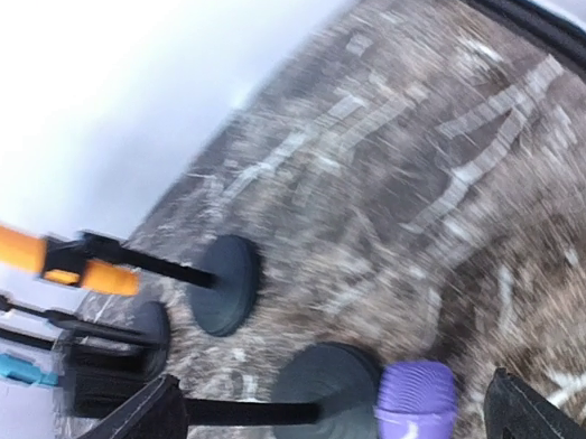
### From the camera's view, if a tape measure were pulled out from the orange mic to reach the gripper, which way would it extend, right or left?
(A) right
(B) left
(A)

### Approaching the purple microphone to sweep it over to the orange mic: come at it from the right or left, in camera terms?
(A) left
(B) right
(B)

